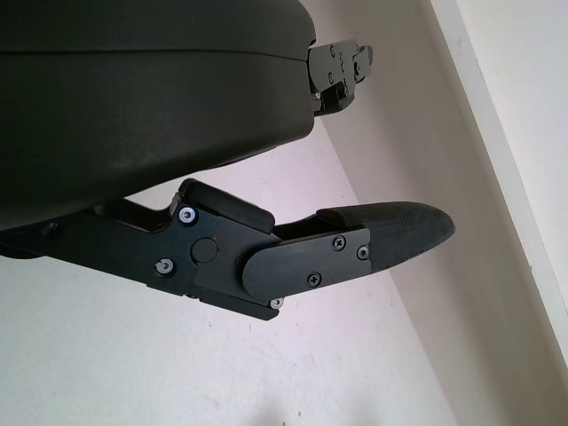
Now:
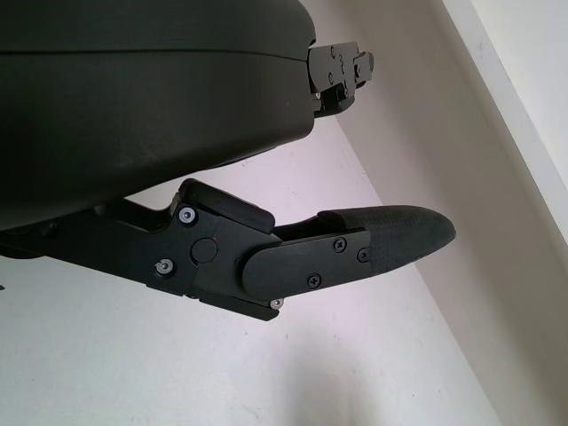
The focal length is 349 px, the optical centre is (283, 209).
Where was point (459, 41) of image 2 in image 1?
[439, 35]
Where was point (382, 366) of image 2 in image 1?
[339, 351]
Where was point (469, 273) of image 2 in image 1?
[431, 262]
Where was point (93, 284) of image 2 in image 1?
[63, 286]
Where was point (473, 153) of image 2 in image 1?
[444, 147]
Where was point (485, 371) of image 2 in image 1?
[437, 351]
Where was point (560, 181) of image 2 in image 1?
[520, 180]
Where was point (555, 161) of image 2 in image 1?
[517, 161]
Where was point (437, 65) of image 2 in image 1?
[416, 58]
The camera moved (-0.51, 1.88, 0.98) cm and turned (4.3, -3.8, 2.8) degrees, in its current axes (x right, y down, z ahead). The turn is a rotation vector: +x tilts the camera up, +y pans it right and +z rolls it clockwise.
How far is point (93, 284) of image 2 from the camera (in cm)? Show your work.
Match in image 1: (63, 286)
Lens distortion: small
Corrected for the turn = (63, 286) rotated by (-4.3, 3.8, -2.8) degrees = (95, 320)
Parallax in y = 320 - 284 = 36 px
Pixels from centre = 320 - 209 = 111 px
Depth = (focal length * move down - pixels from centre * move ahead) / parallax = (349 * 1.88 - 111 * 0.98) / 36 = (656.12 - 108.78) / 36 = 547.34 / 36 = 15.2 cm
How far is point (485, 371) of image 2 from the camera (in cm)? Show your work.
Match in image 1: (437, 351)
Lens distortion: small
Corrected for the turn = (437, 351) rotated by (-4.3, 3.8, -2.8) degrees = (479, 379)
Parallax in y = 379 - 371 = 8 px, too small to triangulate
Depth ~ 62.1 cm
